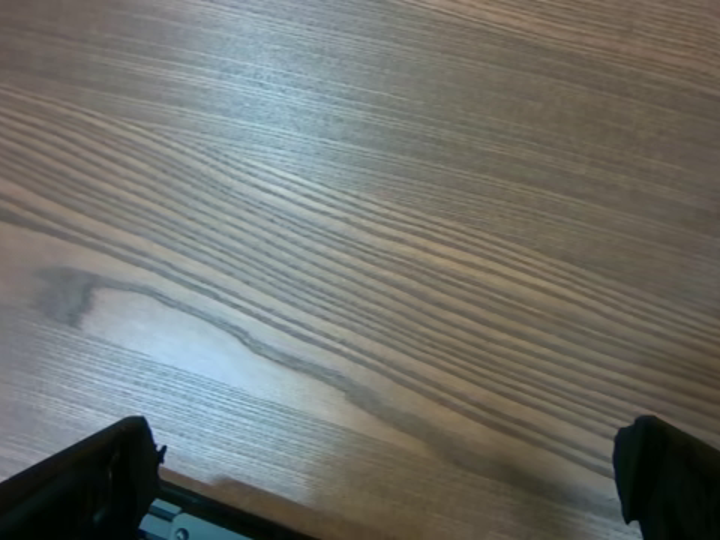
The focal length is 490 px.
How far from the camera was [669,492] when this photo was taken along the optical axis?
3.16 inches

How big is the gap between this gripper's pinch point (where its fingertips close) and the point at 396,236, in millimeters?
226

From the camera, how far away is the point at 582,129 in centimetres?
28.9

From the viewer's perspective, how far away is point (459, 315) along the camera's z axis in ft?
1.013

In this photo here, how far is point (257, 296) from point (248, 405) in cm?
7.6

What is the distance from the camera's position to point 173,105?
0.336 meters

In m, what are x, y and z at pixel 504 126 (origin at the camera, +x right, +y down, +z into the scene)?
(0.090, -0.089, 0.297)

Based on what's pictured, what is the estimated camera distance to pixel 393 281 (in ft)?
1.034

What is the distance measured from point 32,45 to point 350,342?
0.303 m

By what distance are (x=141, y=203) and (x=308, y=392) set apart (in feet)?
0.566

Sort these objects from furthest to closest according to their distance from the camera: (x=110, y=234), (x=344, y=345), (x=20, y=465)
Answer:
(x=20, y=465) > (x=110, y=234) > (x=344, y=345)

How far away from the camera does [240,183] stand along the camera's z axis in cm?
33.0

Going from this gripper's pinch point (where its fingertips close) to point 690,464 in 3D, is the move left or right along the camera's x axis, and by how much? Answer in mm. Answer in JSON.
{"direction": "right", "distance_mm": 47}

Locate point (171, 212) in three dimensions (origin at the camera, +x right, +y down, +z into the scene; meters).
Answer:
(-0.127, -0.039, 0.340)

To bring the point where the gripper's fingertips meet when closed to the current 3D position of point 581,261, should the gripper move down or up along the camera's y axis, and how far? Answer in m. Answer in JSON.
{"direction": "up", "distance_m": 0.039}

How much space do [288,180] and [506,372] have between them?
0.617ft

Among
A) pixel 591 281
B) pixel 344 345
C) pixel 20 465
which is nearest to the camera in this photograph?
pixel 591 281

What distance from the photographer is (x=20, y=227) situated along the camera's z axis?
0.362 m

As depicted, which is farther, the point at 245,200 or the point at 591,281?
the point at 245,200

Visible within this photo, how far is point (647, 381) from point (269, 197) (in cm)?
26.9

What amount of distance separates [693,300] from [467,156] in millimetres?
165

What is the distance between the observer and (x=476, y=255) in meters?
0.305

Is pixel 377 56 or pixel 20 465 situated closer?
pixel 377 56

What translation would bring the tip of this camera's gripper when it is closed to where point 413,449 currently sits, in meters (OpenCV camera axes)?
(0.030, 0.084, 0.224)

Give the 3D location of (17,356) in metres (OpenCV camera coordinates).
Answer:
(-0.249, 0.063, 0.369)

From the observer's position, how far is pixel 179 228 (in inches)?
13.39

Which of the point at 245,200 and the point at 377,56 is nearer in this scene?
the point at 377,56
